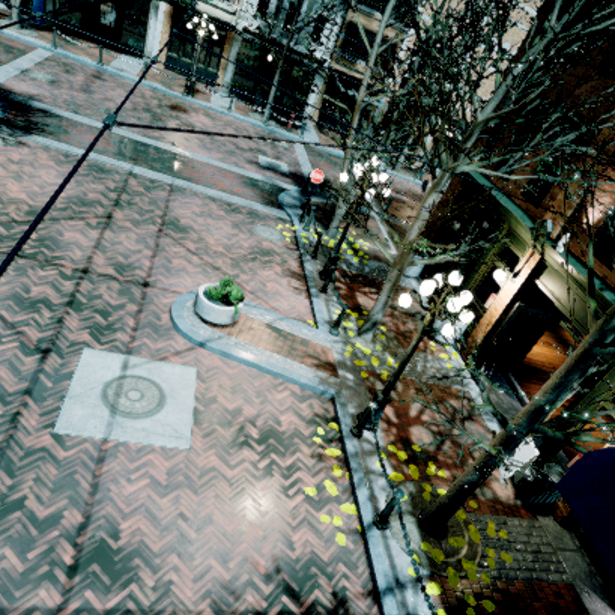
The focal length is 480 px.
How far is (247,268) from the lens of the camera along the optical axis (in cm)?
1367

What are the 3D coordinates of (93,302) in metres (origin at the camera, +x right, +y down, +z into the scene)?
(-4.41, -0.04, 10.15)

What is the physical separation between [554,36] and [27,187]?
12439mm

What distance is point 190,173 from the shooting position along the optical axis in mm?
17910

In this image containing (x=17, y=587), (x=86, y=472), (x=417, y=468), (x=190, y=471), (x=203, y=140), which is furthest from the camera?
(x=203, y=140)

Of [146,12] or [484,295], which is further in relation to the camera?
[146,12]

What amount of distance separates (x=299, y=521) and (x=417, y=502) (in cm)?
232

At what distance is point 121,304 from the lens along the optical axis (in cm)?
1042

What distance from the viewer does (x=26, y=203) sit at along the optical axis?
40.7 feet

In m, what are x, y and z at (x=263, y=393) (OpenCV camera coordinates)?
(-0.88, 1.77, 9.64)

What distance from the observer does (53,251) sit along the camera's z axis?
11139mm

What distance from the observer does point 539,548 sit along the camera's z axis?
8470 mm

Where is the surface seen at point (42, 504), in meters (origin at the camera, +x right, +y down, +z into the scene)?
(-3.54, 2.66, 6.32)

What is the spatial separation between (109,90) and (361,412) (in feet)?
64.9

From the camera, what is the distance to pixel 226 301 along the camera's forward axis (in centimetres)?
1040

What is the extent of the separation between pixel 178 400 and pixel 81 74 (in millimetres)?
20173

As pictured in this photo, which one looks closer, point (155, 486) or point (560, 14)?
point (155, 486)

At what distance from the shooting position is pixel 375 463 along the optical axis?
8.85m

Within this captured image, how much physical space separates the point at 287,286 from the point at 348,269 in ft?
9.18

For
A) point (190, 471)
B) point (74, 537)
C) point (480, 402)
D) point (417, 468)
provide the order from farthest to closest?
point (480, 402) → point (417, 468) → point (190, 471) → point (74, 537)

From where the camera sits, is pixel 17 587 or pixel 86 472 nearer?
pixel 17 587

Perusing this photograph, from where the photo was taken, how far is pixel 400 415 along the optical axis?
10374 mm

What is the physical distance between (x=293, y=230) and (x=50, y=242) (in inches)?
309
